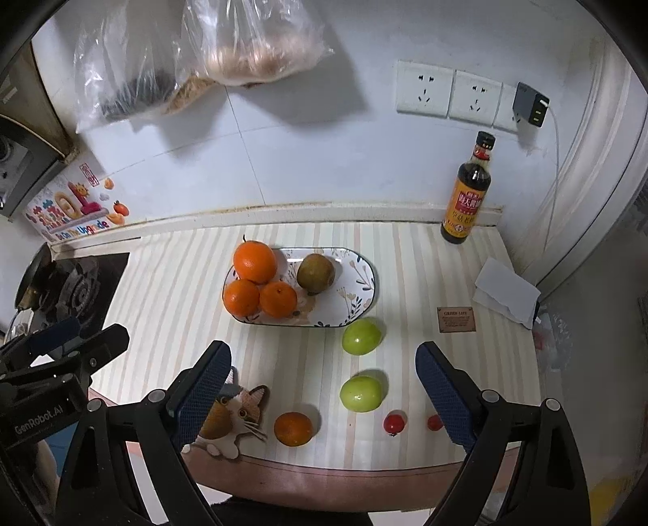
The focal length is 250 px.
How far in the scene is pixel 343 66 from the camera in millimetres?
274

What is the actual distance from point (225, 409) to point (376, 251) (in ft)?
1.34

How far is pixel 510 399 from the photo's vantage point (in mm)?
311

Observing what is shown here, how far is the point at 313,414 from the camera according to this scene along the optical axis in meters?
0.35

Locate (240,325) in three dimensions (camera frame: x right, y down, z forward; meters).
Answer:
(-0.152, 0.094, 0.449)

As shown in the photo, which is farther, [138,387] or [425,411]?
[138,387]

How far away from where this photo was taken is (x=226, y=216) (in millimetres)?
565

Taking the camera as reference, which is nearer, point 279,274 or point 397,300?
point 397,300

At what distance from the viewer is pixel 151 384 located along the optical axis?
1.290ft

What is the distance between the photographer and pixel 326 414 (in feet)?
1.16

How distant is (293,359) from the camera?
16.00 inches

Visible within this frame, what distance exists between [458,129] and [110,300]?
0.91 meters

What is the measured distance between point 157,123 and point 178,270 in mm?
347

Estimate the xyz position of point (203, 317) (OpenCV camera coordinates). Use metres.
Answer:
(-0.239, 0.085, 0.467)

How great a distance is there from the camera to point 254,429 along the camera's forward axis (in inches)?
13.61

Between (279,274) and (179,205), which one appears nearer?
(279,274)

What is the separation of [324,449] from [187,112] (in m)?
0.62
